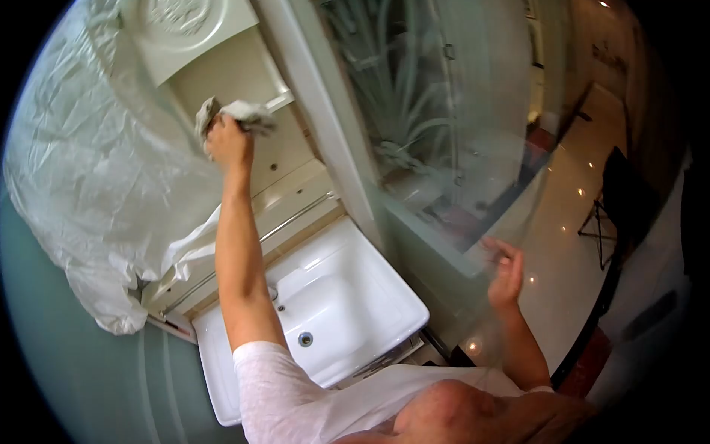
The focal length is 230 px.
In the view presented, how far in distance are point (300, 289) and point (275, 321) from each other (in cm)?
56.6

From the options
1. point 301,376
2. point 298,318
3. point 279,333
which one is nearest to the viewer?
point 301,376

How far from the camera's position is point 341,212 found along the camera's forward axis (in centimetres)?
85.2

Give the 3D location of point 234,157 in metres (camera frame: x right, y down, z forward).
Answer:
(-0.202, -0.109, 0.339)

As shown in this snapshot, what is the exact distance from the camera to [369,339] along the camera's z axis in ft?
2.020

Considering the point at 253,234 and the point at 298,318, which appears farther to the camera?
the point at 298,318

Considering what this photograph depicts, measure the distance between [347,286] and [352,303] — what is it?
67 mm

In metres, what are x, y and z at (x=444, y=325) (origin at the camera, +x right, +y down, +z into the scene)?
(0.484, 0.553, 1.080)

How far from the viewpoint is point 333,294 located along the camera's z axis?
822mm

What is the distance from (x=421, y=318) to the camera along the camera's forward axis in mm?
588

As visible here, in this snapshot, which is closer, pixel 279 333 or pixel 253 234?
pixel 279 333

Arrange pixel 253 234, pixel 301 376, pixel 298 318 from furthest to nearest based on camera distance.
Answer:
pixel 298 318
pixel 253 234
pixel 301 376

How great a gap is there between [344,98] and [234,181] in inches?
14.11

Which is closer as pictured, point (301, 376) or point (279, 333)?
point (301, 376)

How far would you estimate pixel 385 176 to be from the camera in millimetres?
826

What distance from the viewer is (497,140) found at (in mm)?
1286

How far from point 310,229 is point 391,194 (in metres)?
0.330

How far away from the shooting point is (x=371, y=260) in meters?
0.760

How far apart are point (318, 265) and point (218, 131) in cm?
61.6

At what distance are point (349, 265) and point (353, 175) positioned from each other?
315 millimetres

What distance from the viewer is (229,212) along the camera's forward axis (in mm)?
325

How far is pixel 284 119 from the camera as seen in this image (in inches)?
22.55

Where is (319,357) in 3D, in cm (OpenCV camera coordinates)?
(-13.0, 50.3, 74.2)
